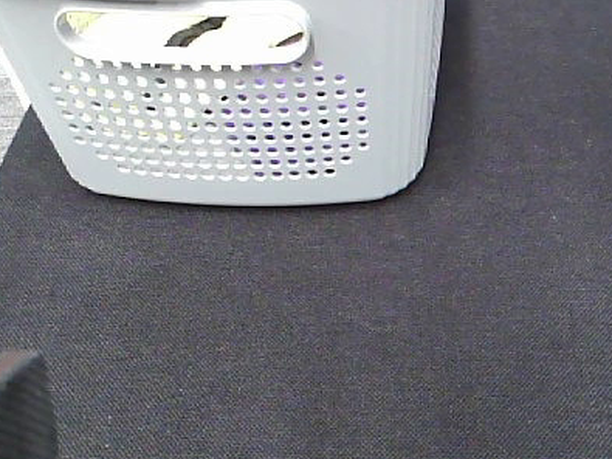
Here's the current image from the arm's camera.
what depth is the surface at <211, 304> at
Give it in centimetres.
approx. 42.8 centimeters

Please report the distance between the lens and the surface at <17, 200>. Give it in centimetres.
approx. 49.0 centimeters

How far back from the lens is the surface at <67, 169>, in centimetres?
approx. 46.2 centimeters

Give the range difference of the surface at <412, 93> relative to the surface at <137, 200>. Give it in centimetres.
approx. -7.8 centimeters

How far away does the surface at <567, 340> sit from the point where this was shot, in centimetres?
approx. 39.3 centimeters

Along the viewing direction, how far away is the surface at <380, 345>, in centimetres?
approx. 40.2 centimeters

